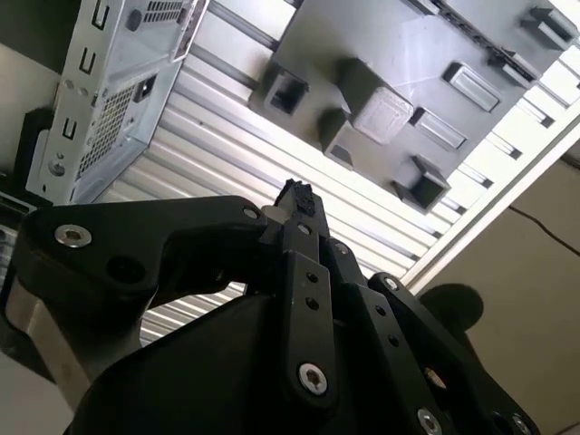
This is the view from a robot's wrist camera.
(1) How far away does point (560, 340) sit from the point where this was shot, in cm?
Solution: 176.3 centimeters.
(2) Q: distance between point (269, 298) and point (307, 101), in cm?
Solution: 28.1 centimeters.
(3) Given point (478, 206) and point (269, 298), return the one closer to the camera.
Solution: Point (269, 298).
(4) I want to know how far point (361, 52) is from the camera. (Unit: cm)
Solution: 31.3 centimeters.
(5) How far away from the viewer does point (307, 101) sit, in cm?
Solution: 33.7 centimeters.
